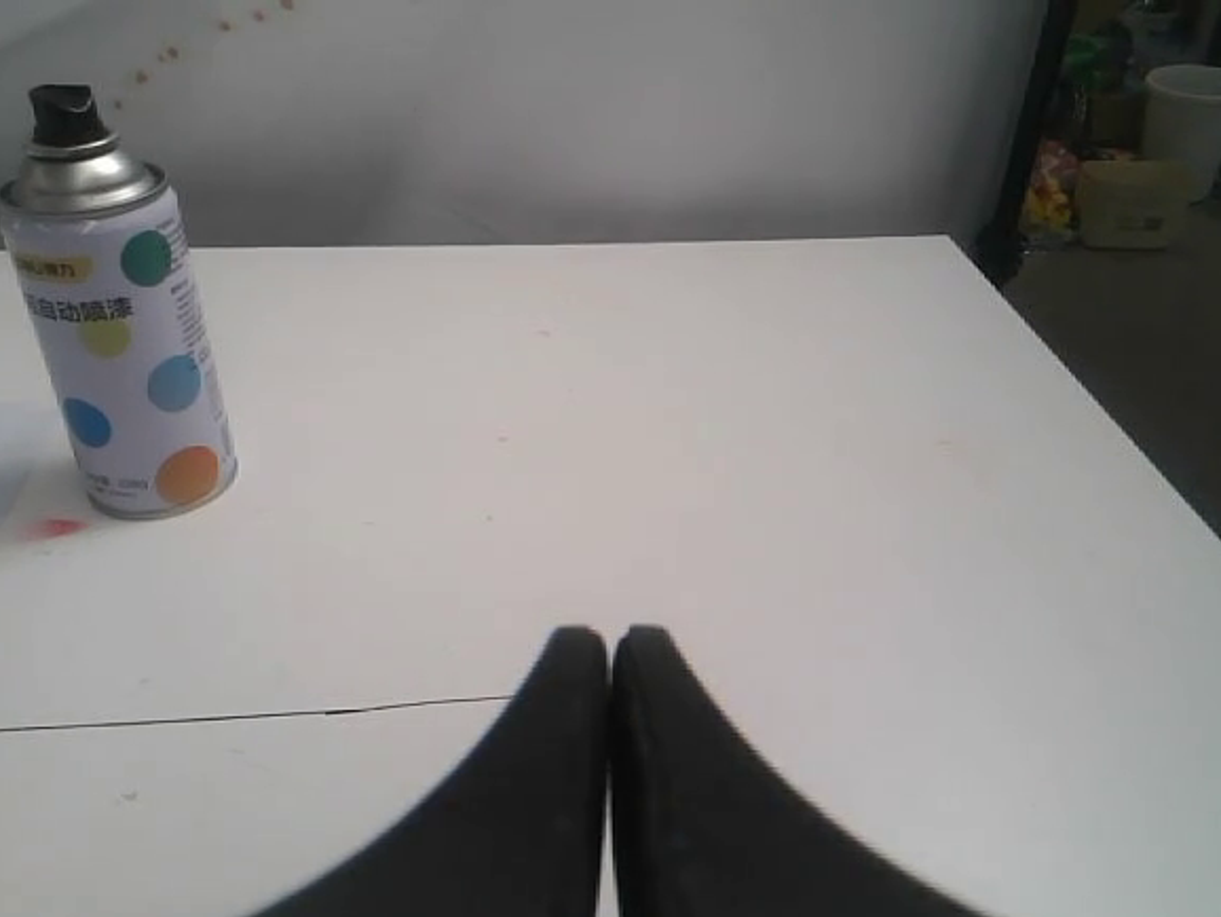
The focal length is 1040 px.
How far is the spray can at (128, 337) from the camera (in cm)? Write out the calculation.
Actual span ≈ 16.9 cm
Endpoints: (47, 86), (183, 508)
Span in the image = √((183 − 47)² + (508 − 86)²) = 443 px
Distance = focal length × actual span ÷ span in the image = 1040 × 16.9 ÷ 443 = 39.7 cm
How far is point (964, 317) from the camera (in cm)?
61.5
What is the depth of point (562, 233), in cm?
77.9
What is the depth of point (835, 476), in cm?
47.6
